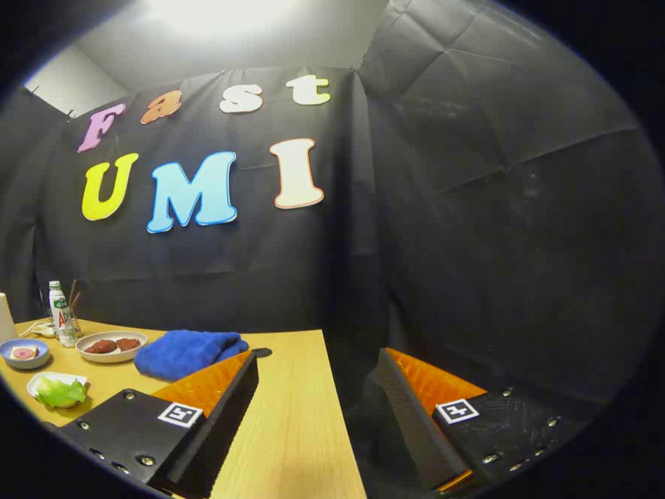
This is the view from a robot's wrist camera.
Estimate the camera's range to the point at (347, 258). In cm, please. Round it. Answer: It's roughly 67 cm from the lens.
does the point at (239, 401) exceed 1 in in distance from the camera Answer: Yes.
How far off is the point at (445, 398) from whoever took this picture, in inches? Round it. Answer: Around 3 in.
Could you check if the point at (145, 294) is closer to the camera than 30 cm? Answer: No.
